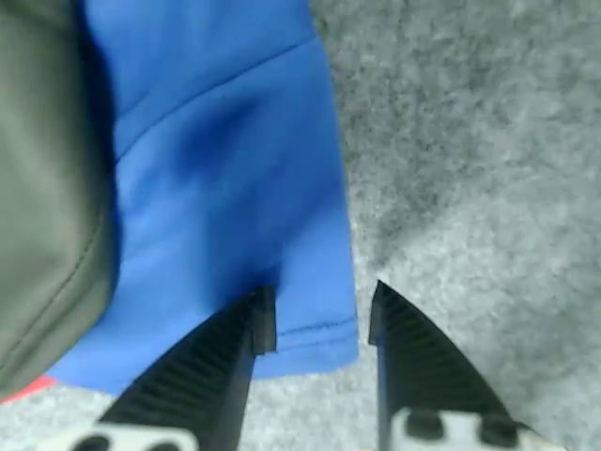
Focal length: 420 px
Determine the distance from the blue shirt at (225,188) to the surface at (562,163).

0.097 m

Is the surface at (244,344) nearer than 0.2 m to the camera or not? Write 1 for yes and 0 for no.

1

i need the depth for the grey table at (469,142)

0.117 m

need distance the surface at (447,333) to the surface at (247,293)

0.072 m

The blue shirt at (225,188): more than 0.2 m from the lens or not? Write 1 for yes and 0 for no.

0

